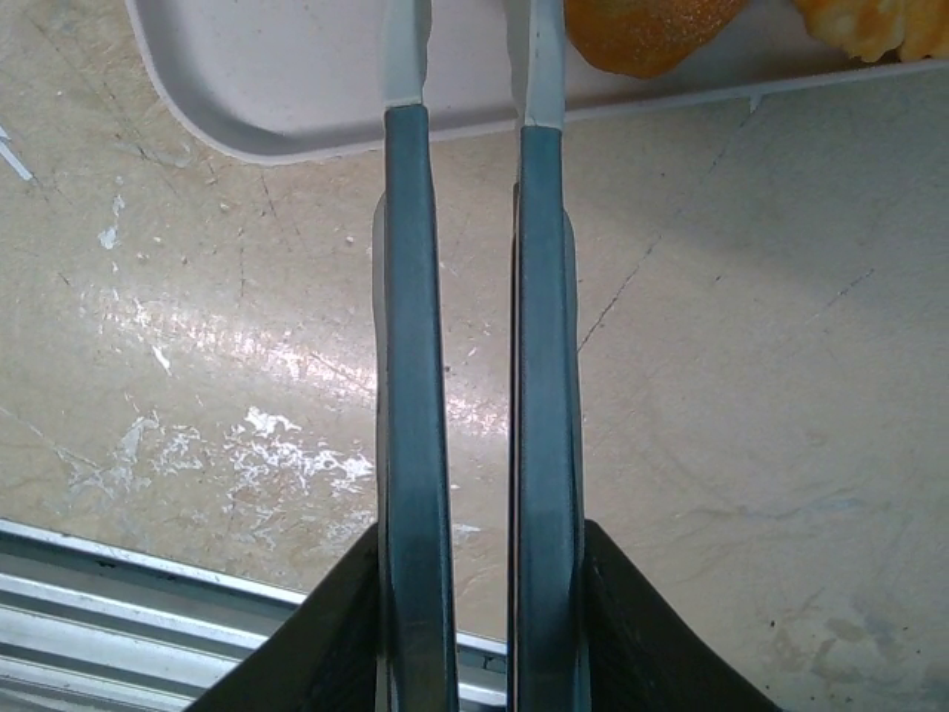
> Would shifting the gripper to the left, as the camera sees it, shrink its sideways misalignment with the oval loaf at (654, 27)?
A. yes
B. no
B
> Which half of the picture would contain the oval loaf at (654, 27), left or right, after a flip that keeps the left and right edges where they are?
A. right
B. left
A
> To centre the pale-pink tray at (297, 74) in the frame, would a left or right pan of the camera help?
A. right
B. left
B
